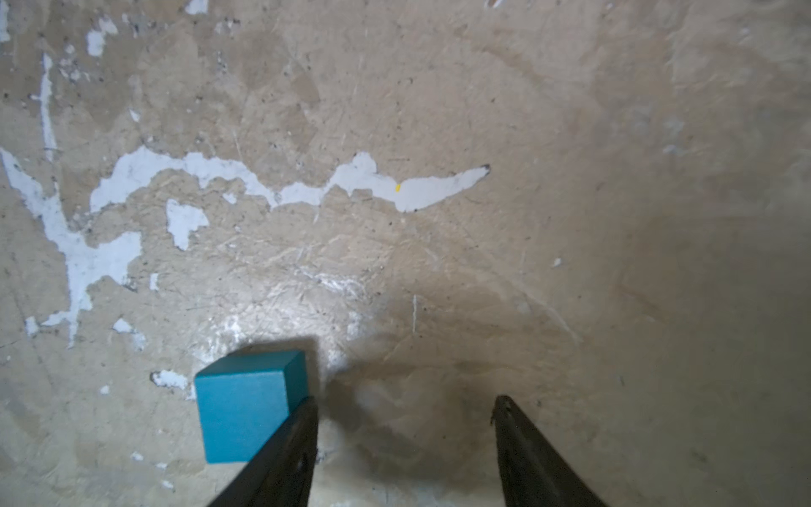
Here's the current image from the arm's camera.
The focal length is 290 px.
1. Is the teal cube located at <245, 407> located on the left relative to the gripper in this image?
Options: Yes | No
Yes
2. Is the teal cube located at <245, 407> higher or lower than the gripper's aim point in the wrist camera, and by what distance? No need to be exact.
Up: 6 millimetres.
